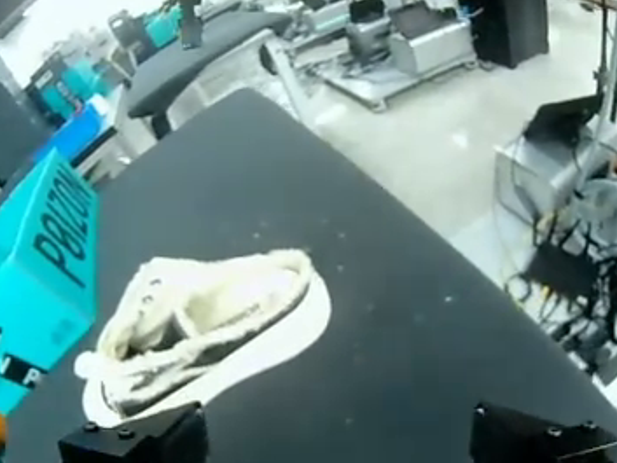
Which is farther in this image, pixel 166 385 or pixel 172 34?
pixel 172 34

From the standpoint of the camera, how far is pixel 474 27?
5.918ft

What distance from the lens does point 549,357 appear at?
0.684ft

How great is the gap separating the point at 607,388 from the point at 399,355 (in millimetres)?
760

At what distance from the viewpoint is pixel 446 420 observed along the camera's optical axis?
0.21 meters

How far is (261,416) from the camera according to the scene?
0.27 meters

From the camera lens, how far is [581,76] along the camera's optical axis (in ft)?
5.09

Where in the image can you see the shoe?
(205, 322)

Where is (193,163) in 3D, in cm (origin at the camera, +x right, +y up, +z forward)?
(-19.6, 11.9, 60.3)

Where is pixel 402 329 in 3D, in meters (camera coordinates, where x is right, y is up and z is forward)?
(0.072, -0.074, 0.269)

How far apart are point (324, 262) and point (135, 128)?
1350mm

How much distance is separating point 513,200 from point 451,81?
1.16 m

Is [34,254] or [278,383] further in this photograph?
[34,254]

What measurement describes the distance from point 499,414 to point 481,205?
1.29 m

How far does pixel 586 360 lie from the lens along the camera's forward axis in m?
0.64

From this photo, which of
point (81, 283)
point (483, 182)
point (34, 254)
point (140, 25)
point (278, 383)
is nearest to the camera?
point (278, 383)

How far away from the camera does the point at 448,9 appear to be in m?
1.73

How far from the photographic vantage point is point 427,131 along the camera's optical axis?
5.279 ft
